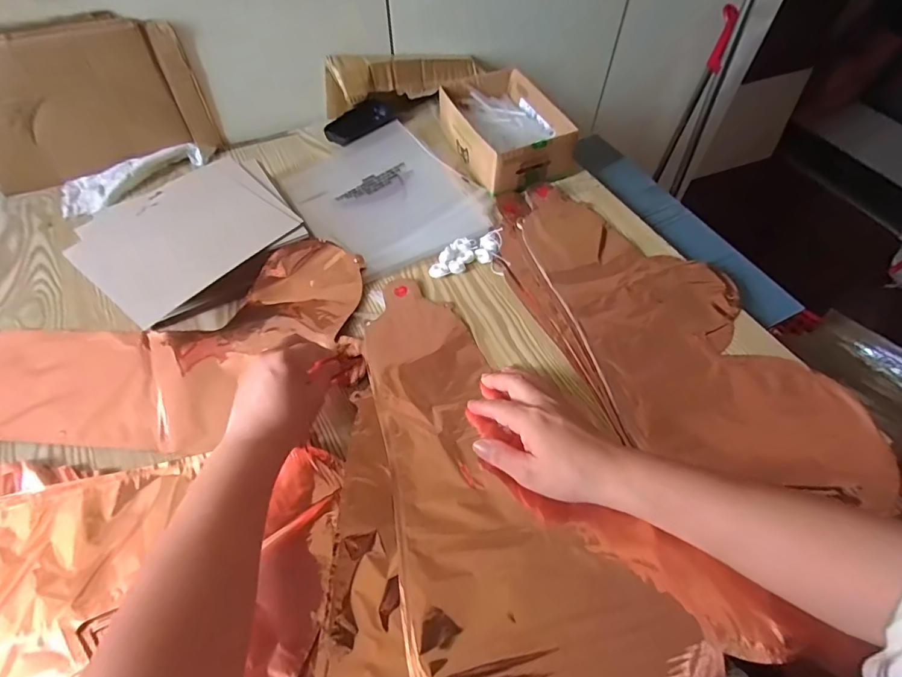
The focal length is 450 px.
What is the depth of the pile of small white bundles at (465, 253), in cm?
54.2
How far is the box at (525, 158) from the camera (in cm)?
64.8
